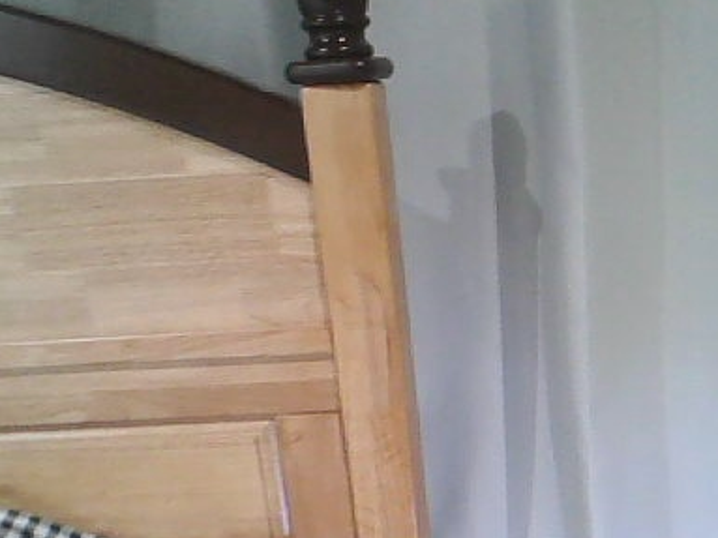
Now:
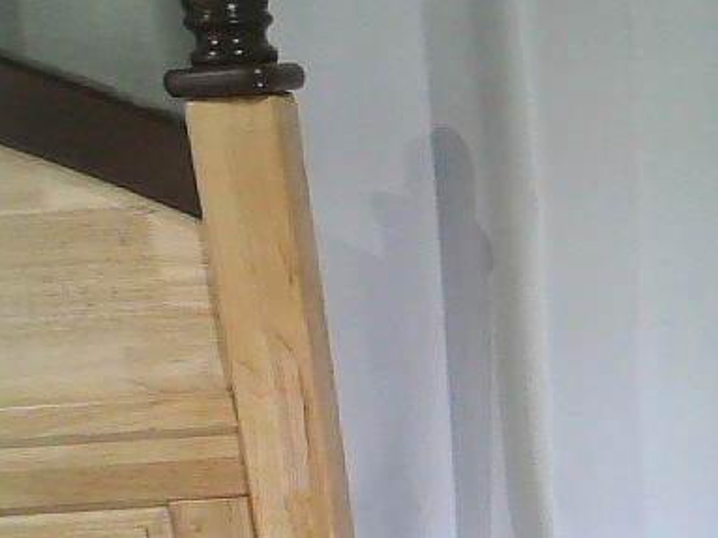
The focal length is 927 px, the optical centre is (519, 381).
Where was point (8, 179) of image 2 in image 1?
[157, 149]
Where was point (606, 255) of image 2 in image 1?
[637, 220]
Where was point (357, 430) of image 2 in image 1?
[423, 367]
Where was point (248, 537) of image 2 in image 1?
[338, 446]
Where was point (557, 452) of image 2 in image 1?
[593, 384]
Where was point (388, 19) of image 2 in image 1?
[458, 21]
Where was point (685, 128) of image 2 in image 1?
[705, 113]
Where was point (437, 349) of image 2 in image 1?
[492, 300]
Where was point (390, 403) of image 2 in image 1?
[452, 345]
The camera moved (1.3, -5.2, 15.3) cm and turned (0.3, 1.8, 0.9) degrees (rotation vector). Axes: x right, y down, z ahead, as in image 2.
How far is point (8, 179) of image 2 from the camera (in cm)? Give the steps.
In image 1: (157, 149)
Lens distortion: small
Without the rotation = (157, 149) rotated by (-0.3, -1.8, -0.9) degrees = (120, 157)
Disparity in x = 120 - 8 = 112 px
Pixels from centre = 120 - 519 = -399 px
Depth = (focal length * move right - pixels from centre * move ahead) / disparity = (927 * 1.3 - (-399) * 15.3) / 112 = (1205.1 - (-6104.7)) / 112 = 7309.8 / 112 = 65.3 cm
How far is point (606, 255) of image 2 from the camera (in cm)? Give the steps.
In image 1: (637, 220)
Lens distortion: small
Without the rotation = (637, 220) rotated by (-0.3, -1.8, -0.9) degrees = (605, 224)
Disparity in y = 224 - 255 = -31 px
Pixels from centre = 224 - 381 = -157 px
Depth = (focal length * move down - pixels from centre * move ahead) / disparity = (927 * (-5.2) - (-157) * 15.3) / (-31) = (-4820.4 - (-2402.1)) / (-31) = -2418.3 / (-31) = 78.0 cm
